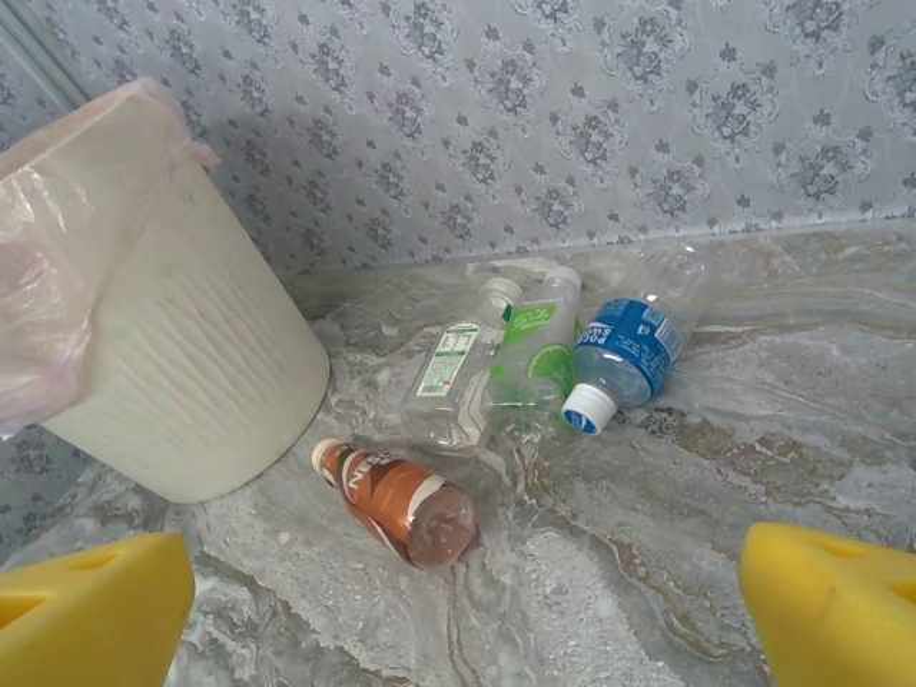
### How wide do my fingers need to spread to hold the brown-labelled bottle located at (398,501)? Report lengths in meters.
Close to 0.052 m.

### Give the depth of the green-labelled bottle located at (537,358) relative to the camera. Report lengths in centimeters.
That's 39.2 cm.

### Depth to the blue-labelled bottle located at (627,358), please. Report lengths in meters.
The depth is 0.361 m.

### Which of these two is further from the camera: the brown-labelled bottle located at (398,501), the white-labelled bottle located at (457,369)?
The white-labelled bottle is the farther one.

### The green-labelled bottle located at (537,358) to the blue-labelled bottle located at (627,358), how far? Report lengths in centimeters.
Somewhere around 6.2 cm.

